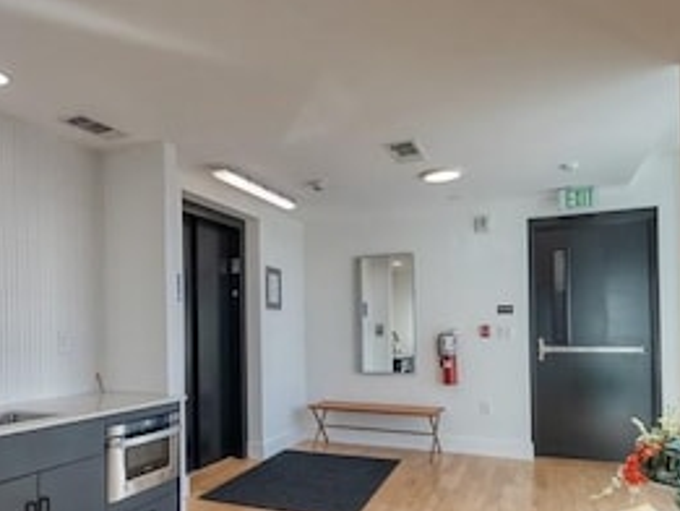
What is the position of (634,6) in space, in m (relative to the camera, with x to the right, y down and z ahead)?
(0.99, -0.85, 2.45)

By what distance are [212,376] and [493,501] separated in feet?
7.91

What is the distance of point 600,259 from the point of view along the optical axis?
5573 millimetres

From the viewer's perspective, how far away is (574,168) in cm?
476

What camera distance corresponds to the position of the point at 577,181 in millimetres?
5173

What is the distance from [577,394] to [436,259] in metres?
1.72

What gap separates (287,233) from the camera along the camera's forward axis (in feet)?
20.1

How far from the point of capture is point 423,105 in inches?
130

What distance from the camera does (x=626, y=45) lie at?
2759 millimetres

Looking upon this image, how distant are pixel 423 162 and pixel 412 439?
2.85 metres

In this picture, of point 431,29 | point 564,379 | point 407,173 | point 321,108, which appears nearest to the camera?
point 431,29

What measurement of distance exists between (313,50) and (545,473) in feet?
13.0

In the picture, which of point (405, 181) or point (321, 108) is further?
point (405, 181)

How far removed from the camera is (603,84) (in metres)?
3.18

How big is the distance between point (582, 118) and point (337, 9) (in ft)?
6.35

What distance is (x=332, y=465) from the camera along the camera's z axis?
4.99m

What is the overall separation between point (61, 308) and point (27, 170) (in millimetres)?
815

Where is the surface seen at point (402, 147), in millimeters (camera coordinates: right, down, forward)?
(334, -641, 4004)

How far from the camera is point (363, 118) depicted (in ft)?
11.2

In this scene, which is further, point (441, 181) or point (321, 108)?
point (441, 181)

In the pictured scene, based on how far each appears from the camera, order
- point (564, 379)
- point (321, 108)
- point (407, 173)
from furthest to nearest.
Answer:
1. point (564, 379)
2. point (407, 173)
3. point (321, 108)

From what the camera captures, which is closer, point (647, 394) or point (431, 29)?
point (431, 29)

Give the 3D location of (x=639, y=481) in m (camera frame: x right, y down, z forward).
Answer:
(1.41, 1.13, 3.08)
